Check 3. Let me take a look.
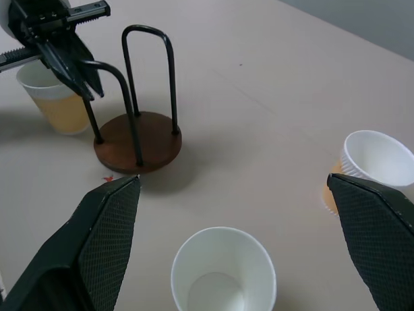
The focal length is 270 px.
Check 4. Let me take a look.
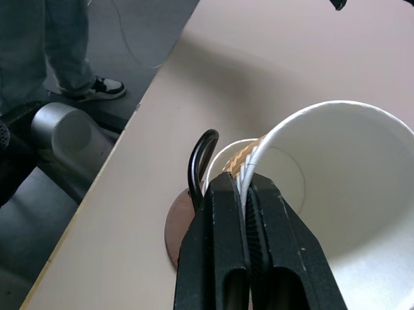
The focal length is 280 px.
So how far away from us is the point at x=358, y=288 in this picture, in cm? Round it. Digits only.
10
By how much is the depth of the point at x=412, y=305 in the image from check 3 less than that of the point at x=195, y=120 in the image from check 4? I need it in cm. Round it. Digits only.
26
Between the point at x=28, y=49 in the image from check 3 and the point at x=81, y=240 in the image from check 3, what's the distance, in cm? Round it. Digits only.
28
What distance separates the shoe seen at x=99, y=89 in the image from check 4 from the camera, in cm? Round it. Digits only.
128
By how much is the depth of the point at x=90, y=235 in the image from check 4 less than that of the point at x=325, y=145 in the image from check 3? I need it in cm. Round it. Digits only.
14
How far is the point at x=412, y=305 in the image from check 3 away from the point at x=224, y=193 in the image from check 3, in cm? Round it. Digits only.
26
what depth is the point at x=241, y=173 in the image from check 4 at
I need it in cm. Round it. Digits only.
8
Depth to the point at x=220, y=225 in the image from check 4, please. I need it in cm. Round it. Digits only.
6
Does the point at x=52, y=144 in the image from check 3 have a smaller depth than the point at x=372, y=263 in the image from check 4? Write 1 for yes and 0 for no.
0
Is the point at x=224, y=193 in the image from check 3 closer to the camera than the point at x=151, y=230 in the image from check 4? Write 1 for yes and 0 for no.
0
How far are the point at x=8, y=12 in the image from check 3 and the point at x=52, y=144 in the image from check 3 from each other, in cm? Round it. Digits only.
17
